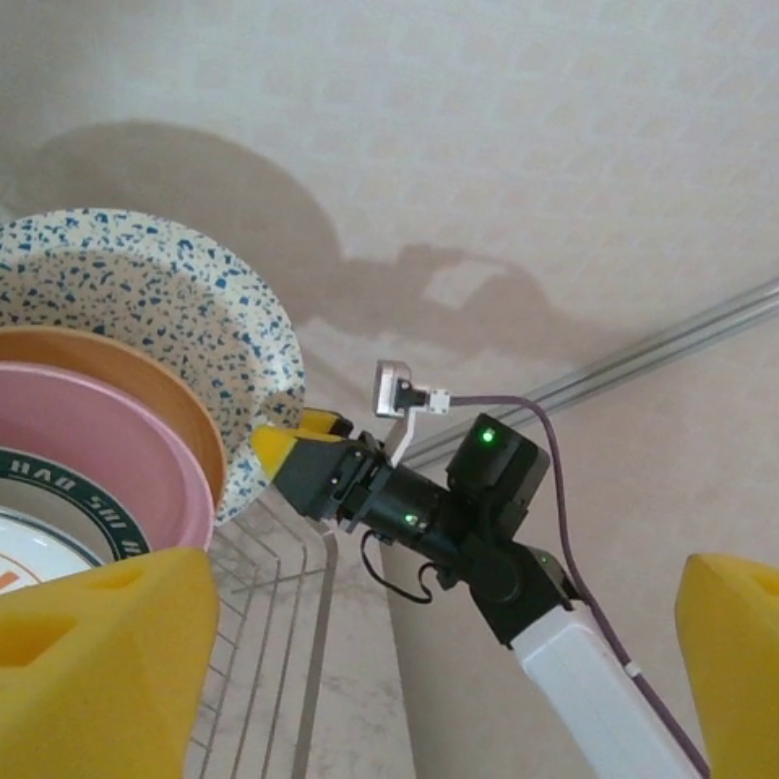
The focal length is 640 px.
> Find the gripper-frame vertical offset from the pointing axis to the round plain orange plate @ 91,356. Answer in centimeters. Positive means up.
-8.6
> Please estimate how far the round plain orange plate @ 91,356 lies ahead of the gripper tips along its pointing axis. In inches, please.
9.6
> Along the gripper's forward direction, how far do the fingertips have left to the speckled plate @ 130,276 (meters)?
0.325
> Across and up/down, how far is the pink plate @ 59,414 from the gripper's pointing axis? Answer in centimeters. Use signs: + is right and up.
-20.9, -10.7
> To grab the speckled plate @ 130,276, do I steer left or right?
left
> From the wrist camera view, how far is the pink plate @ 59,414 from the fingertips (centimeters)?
31.8
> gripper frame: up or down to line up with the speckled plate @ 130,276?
down
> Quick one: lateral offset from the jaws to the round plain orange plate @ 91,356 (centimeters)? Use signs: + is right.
-20.1
